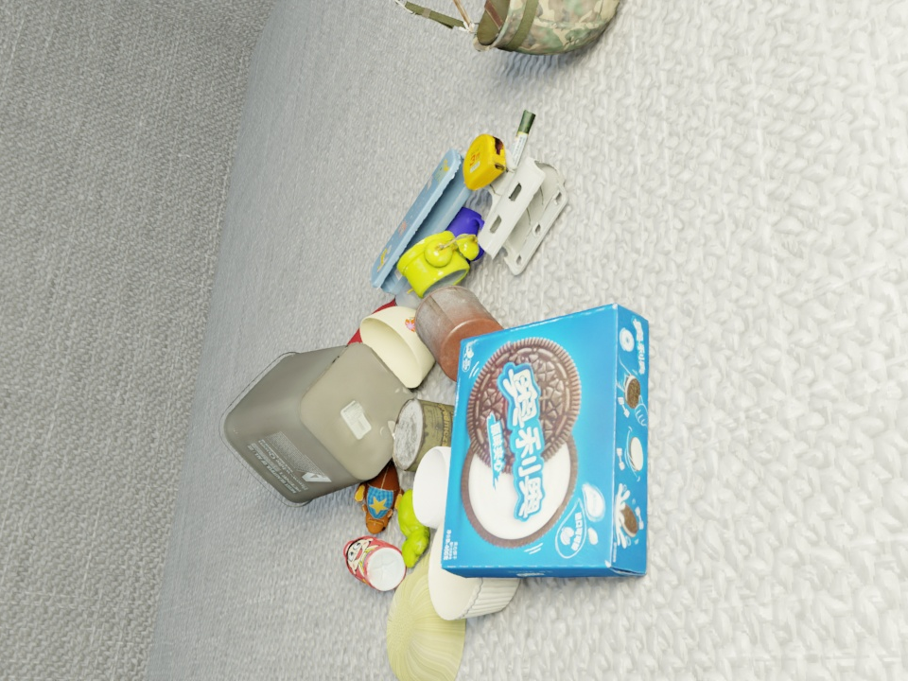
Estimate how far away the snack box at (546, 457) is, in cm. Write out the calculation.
Edge pixels: (556, 316), (555, 577)
Actual size ≈ 24.4 cm
Size in the image = √((556 - 555)² + (577 - 316)²) = 261 px
Focal length ≈ 870 px
Distance = focal length · actual size / size in the image = 870 · 24.4 / 261 = 81.3 cm
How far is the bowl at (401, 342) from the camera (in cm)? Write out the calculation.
Edge pixels: (364, 317), (424, 379)
Actual size ≈ 12.0 cm
Size in the image = √((424 - 364)² + (379 - 317)²) = 86 px
Distance = focal length · actual size / size in the image = 870 · 12.0 / 86 = 121.4 cm
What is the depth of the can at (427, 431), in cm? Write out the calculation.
Edge pixels: (413, 399), (413, 472)
Actual size ≈ 9.1 cm
Size in the image = 472 - 399 = 73 px
Distance = focal length · actual size / size in the image = 870 · 9.1 / 73 = 108.5 cm
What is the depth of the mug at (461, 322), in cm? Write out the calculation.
Edge pixels: (454, 285), (456, 381)
Actual size ≈ 11.7 cm
Size in the image = √((456 - 454)² + (381 - 285)²) = 96 px
Distance = focal length · actual size / size in the image = 870 · 11.7 / 96 = 106.0 cm
